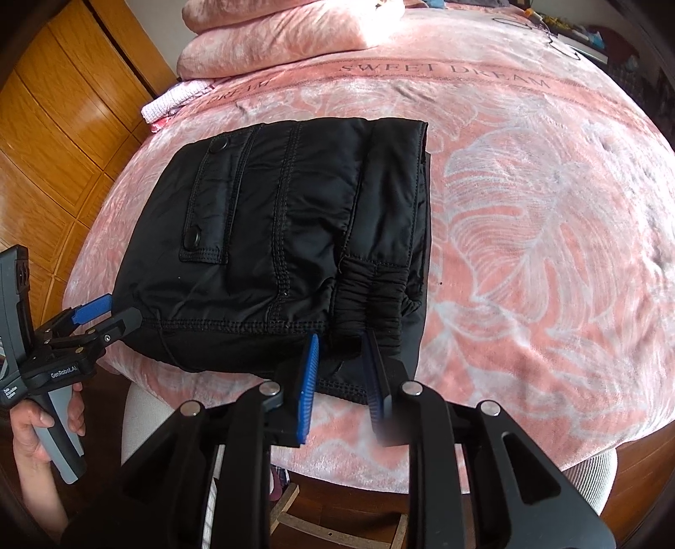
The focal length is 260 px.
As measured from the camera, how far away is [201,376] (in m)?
0.20

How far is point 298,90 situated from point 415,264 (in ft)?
1.40

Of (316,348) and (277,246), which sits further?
(277,246)

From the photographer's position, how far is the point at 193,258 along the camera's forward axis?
0.546ft

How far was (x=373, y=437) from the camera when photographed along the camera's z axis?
148 mm

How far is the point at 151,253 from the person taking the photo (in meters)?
0.18

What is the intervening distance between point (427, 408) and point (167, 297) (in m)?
0.19

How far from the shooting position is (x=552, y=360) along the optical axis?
0.446ft

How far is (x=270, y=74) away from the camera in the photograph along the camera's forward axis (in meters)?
0.47

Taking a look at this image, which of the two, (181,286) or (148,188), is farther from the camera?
(148,188)

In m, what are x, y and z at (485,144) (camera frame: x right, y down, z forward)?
(0.166, -0.151, 0.232)

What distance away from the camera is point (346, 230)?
0.14 meters

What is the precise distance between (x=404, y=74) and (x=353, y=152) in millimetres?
334

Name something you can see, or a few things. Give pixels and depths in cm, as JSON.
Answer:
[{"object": "bed", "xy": [527, 211], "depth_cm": 18.9}]

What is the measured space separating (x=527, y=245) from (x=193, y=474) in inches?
9.91

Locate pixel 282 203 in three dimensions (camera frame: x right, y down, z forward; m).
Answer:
(-0.035, -0.045, 0.152)

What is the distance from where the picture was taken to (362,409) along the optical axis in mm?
160

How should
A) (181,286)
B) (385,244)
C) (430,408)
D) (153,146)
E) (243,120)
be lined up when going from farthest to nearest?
1. (153,146)
2. (243,120)
3. (181,286)
4. (385,244)
5. (430,408)
